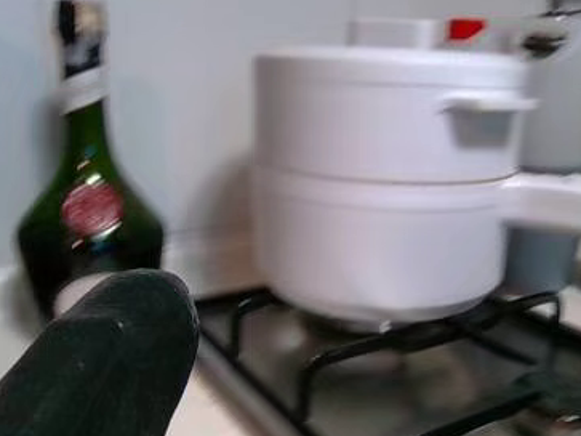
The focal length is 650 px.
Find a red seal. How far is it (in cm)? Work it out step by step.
Position in the image: (93, 209)
Edge pixels: (61, 209), (120, 209)
Size in pixels = 120 − 61 = 59 px
Physical size ≈ 3.7 cm
Depth = focal length × physical size ÷ size in pixels = 650 × 3.7 ÷ 59 = 40.8 cm
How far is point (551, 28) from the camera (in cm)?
58.2
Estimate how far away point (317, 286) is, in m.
0.421
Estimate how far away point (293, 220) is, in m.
0.421
